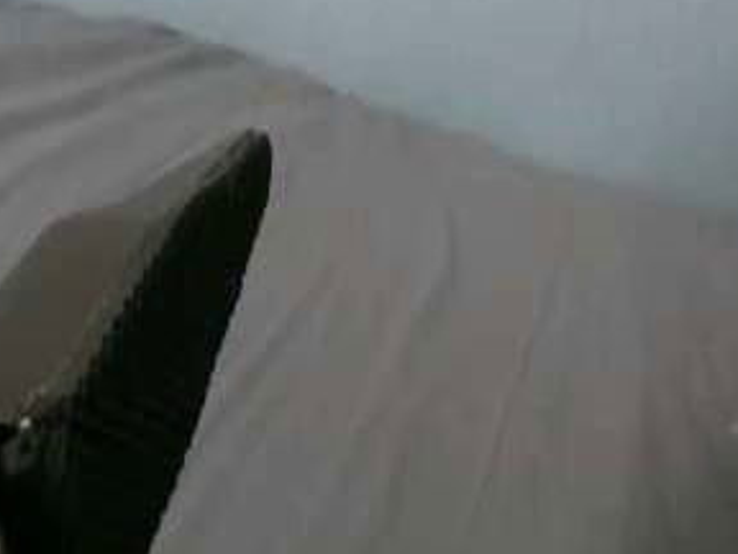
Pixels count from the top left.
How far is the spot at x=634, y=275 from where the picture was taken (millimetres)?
Close to 553 mm.
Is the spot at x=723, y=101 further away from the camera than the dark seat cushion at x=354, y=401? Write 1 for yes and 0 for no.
1
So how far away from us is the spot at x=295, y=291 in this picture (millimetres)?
That's 522 mm.
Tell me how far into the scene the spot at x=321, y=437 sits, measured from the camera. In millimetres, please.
It's about 436 mm away.
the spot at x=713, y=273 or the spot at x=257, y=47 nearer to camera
The spot at x=713, y=273 sits closer.
